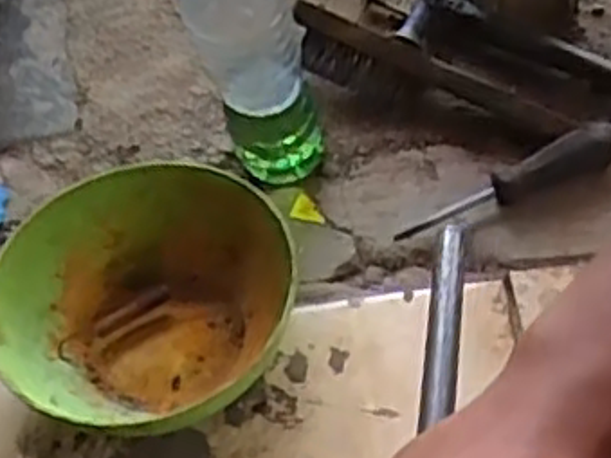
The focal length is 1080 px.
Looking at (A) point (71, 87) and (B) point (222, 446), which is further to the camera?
(A) point (71, 87)

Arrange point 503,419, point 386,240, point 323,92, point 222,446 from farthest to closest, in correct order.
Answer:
point 323,92 → point 386,240 → point 222,446 → point 503,419

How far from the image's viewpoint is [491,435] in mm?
338

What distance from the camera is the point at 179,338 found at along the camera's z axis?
71.2 cm

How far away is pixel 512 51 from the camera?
810 millimetres

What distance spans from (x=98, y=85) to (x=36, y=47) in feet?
0.217

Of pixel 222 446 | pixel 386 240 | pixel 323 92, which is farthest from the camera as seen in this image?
pixel 323 92

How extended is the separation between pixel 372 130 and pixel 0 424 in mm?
333

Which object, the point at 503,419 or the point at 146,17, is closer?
the point at 503,419

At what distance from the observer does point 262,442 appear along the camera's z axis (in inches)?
26.21

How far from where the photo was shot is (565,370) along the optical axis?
1.125 ft

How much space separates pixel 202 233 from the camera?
29.04 inches

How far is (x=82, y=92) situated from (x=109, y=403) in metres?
0.284

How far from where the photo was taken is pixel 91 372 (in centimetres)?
70.6

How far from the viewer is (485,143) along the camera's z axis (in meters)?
0.781

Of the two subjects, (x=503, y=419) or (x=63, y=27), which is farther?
(x=63, y=27)

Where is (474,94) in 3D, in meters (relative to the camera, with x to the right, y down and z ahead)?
(0.124, -0.098, 0.784)

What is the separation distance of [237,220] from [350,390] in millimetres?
138

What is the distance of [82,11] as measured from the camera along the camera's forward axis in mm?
908

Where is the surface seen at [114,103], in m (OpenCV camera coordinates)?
(-0.149, -0.098, 0.855)

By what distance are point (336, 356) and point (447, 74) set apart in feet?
0.746

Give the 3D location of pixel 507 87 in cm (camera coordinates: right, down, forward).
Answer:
(14.7, -10.3, 78.1)

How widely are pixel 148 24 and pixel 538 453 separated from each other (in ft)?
2.135
